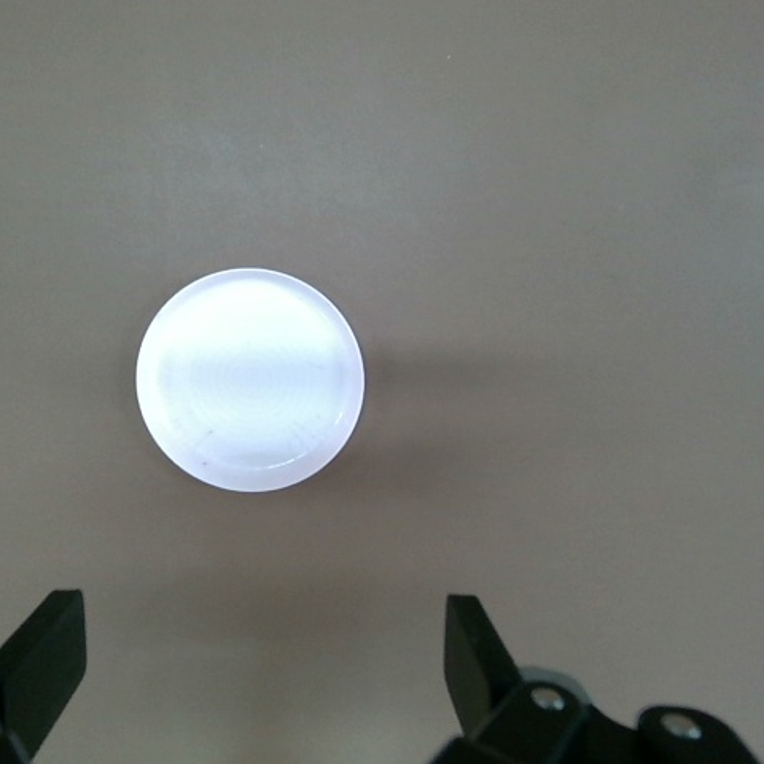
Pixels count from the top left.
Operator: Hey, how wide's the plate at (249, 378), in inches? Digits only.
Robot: 7.3
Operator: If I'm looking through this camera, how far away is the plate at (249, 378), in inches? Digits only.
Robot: 20.1
